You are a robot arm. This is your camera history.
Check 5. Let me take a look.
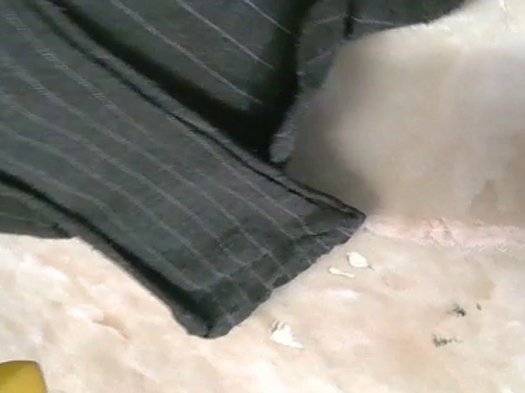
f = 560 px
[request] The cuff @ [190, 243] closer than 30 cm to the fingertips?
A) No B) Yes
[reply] B)
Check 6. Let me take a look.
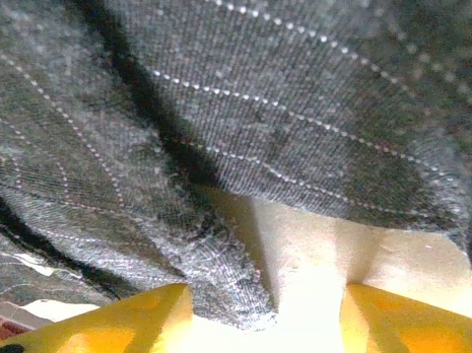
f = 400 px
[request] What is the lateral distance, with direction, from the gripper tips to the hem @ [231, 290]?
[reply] left 0.7 cm
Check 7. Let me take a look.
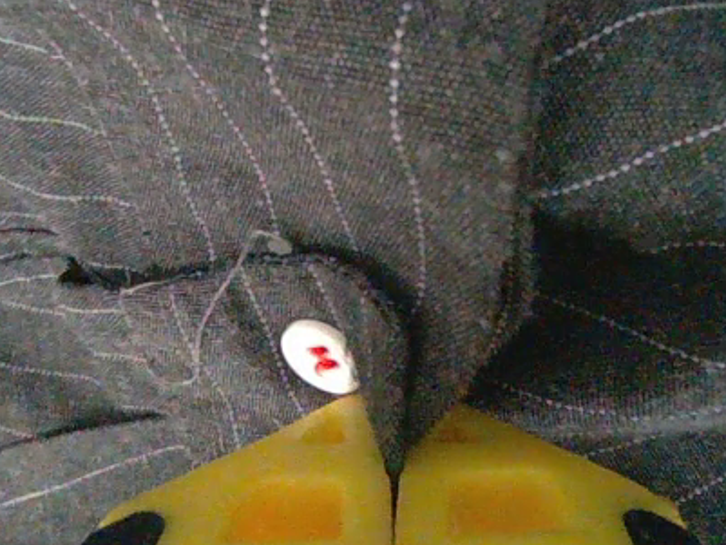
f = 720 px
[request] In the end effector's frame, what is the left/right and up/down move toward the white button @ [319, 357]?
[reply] left 0.9 cm; up 0.8 cm
